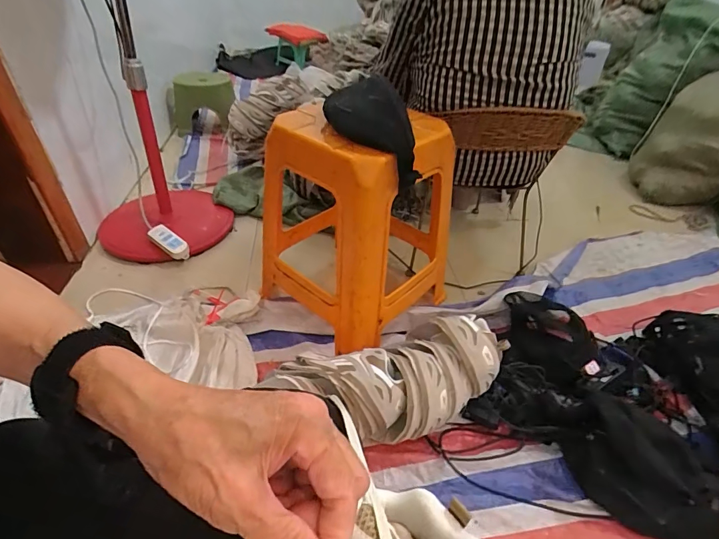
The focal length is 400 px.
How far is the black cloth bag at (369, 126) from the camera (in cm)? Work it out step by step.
Edge pixels: (334, 91), (420, 178)
True size ≈ 23.0 cm
Size in the image = √((420 − 334)² + (178 − 91)²) = 122 px
Distance = focal length × true size ÷ size in the image = 400 × 23.0 ÷ 122 = 75.4 cm
